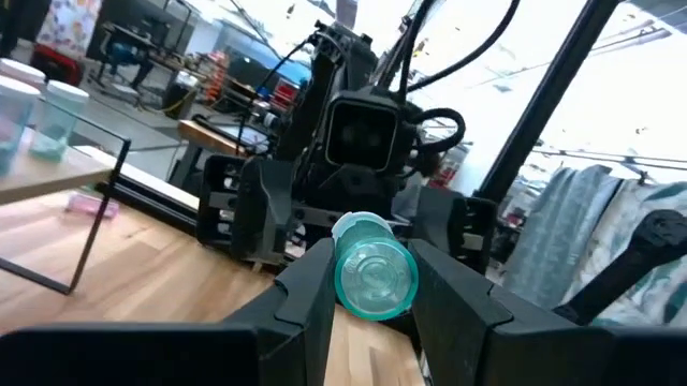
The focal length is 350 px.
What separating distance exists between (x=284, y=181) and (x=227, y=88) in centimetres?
522.5

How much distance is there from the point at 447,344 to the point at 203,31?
5475 millimetres

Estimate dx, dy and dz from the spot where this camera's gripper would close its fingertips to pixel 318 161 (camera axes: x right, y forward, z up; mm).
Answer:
(-26, 99, 40)

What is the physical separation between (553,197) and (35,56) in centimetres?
543.9

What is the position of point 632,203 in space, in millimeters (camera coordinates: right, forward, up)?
(1875, 2243, -49)

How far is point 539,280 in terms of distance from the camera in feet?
8.379

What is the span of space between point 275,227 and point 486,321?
4.03 inches

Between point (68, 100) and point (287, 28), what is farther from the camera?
point (287, 28)

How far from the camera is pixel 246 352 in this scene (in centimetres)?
3.5

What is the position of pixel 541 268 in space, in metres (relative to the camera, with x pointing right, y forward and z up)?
(1.461, 2.575, -0.544)

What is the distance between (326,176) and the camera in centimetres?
20.5

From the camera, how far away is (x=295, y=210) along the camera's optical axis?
19.5cm

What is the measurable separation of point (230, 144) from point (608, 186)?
2489 mm

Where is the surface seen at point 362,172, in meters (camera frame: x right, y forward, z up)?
(0.010, 0.200, 0.014)

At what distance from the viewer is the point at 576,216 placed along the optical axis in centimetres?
245.8

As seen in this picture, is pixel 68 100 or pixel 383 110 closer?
pixel 383 110

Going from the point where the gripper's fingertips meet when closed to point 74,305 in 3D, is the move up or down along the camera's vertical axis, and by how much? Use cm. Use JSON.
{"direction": "down", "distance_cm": 9.4}

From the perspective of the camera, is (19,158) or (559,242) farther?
(559,242)

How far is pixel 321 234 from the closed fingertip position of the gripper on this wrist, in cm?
8.9

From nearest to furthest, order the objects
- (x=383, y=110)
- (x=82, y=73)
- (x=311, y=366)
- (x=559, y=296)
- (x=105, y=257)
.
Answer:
(x=311, y=366), (x=383, y=110), (x=105, y=257), (x=559, y=296), (x=82, y=73)

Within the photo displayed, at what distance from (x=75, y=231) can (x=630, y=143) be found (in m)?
4.391

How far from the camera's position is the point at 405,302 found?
0.092 m

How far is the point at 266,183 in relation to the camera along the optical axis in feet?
0.540

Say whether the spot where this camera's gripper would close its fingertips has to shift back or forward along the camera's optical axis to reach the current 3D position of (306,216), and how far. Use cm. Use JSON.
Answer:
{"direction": "forward", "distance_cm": 8.6}

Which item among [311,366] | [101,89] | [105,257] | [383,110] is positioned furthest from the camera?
[101,89]

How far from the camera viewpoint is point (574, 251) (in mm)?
2375

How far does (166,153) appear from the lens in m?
3.536
